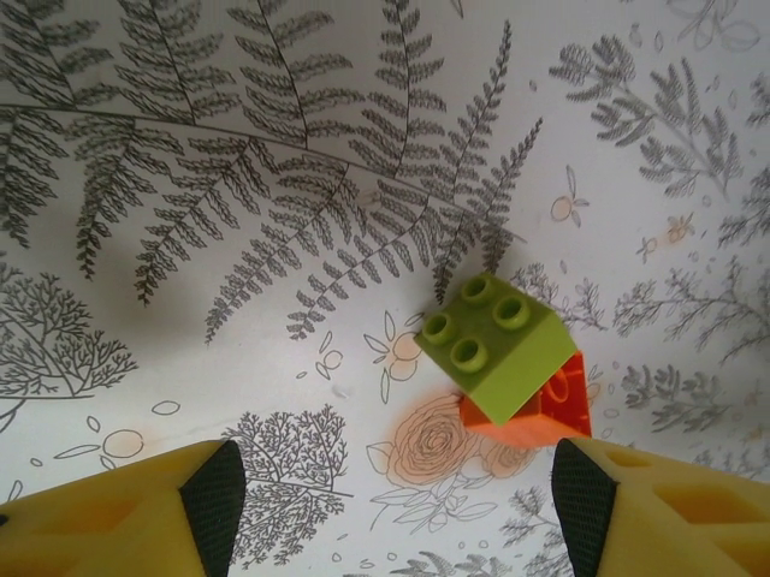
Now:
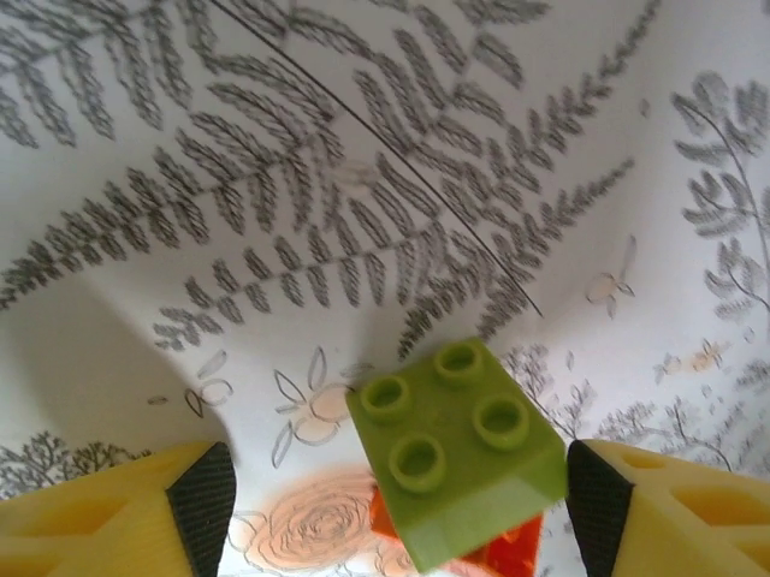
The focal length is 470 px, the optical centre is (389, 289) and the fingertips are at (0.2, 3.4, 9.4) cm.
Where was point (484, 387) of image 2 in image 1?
[497, 298]
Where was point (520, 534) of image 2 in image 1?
[568, 395]
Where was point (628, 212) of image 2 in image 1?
[555, 151]
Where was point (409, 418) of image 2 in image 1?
[457, 336]
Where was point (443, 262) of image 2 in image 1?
[442, 230]
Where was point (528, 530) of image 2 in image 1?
[574, 392]
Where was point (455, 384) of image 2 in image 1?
[478, 303]
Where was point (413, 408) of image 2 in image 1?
[458, 329]
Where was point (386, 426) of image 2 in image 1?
[445, 345]
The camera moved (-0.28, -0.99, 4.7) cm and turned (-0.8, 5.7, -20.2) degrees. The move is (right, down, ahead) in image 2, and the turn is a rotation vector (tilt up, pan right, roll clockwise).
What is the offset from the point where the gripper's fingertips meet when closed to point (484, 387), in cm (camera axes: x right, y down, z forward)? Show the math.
In image 1: (497, 298)
Lens distortion: small
Corrected for the turn = (497, 298) rotated by (0.8, -5.7, 20.2) degrees = (441, 319)
Parallax in y = 319 − 387 = -68 px
Pixels from centre = 319 − 289 = 30 px
Depth = (focal length × move down − pixels from centre × move ahead) / parallax = (470 × (-0.99) − 30 × 4.7) / (-68) = (-465.3 − 141) / (-68) = -606.3 / (-68) = 8.9 cm
Right of the camera = (x − centre x) × depth / focal length = (484 − 389) × 8.9 / 470 = 1.8 cm
Down from the camera = (y − centre y) × depth / focal length = (387 − 289) × 8.9 / 470 = 1.9 cm
Offset = (right, down, depth) − fingertips = (1.8, 1.9, 8.9) − (0.2, 3.4, 9.4) = (1.6, -1.5, -0.5) cm
Would the fingertips close on that exact spot? maybe
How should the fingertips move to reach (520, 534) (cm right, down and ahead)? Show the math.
In image 1: (568, 395)
Lens distortion: small
Corrected for the turn = (568, 395) rotated by (0.8, -5.7, 20.2) degrees = (472, 431)
Parallax in y = 431 − 534 = -103 px
Pixels from centre = 431 − 289 = 142 px
Depth = (focal length × move down − pixels from centre × move ahead) / parallax = (470 × (-0.99) − 142 × 4.7) / (-103) = (-465.3 − 667.4) / (-103) = -1132.7 / (-103) = 11.0 cm
Right of the camera = (x − centre x) × depth / focal length = (520 − 389) × 11.0 / 470 = 3.1 cm
Down from the camera = (y − centre y) × depth / focal length = (534 − 289) × 11.0 / 470 = 5.7 cm
Offset = (right, down, depth) − fingertips = (3.1, 5.7, 11.0) − (0.2, 3.4, 9.4) = (2.9, 2.3, 1.6) cm
Would the fingertips close on that exact spot? no
